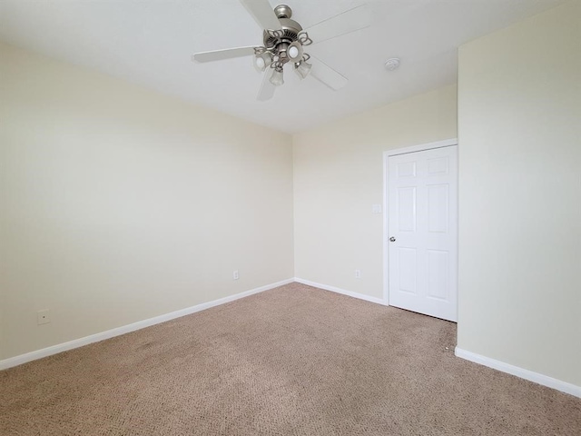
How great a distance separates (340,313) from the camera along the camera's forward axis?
2.91 meters

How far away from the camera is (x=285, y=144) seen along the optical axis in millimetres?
4125

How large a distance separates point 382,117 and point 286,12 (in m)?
2.03

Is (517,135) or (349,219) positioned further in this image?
(349,219)

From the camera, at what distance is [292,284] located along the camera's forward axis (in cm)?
409

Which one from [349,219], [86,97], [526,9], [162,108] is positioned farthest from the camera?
[349,219]

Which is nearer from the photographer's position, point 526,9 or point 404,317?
point 526,9

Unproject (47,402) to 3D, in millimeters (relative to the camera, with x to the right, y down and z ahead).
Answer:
(-1568, 1193, 1577)

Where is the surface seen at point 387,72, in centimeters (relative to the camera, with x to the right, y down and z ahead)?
(92, -139, 233)

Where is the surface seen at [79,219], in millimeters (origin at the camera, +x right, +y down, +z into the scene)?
(-1925, 12, 2229)

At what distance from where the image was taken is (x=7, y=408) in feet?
5.01

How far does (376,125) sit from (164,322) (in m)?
3.49

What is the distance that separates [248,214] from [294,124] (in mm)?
1541

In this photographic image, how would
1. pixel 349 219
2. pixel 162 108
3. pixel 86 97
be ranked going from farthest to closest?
pixel 349 219 > pixel 162 108 > pixel 86 97

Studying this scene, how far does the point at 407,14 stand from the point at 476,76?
0.75m

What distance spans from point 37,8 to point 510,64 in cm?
325

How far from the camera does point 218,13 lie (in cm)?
161

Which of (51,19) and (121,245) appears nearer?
(51,19)

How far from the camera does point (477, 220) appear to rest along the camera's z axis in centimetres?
190

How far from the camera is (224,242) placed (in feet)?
10.9

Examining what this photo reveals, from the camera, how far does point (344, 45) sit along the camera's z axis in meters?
1.94

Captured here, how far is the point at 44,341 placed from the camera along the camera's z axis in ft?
6.83

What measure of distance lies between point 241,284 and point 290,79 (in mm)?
2652
